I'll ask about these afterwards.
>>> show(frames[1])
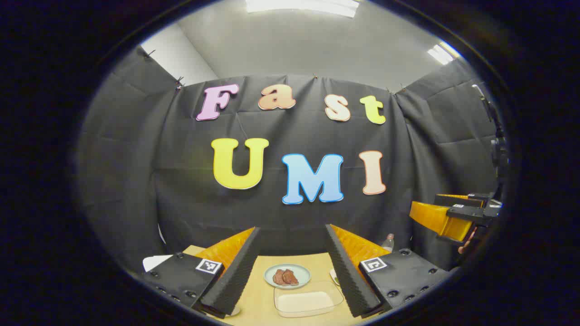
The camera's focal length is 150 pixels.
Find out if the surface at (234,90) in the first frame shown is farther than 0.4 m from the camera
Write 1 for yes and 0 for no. 1
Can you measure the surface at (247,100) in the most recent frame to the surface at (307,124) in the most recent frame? 0.459 m
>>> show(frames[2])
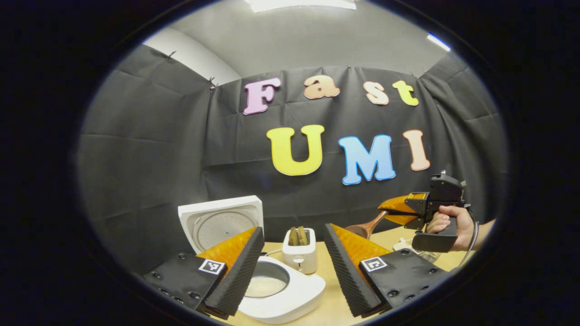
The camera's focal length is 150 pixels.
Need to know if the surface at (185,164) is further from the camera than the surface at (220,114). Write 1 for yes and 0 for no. 0
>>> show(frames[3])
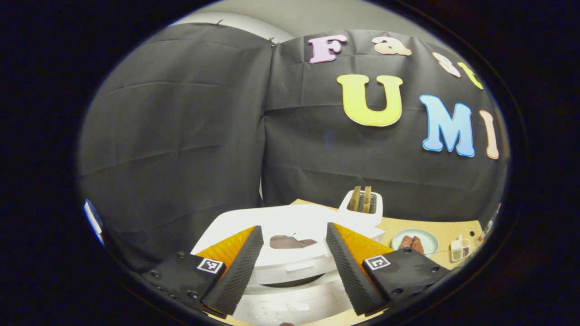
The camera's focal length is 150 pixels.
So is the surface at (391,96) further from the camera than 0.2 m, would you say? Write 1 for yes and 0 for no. 1
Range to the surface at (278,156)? 0.921 m
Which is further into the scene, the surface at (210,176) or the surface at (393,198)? the surface at (210,176)
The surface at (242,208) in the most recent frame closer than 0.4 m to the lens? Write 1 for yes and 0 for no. 0
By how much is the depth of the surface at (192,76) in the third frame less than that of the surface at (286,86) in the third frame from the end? 0.378 m
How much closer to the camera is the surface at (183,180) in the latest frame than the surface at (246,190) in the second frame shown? 0.288 m
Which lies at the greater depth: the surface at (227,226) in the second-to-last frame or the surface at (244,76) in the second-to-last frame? the surface at (244,76) in the second-to-last frame
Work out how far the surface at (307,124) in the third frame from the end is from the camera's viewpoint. 0.839 m
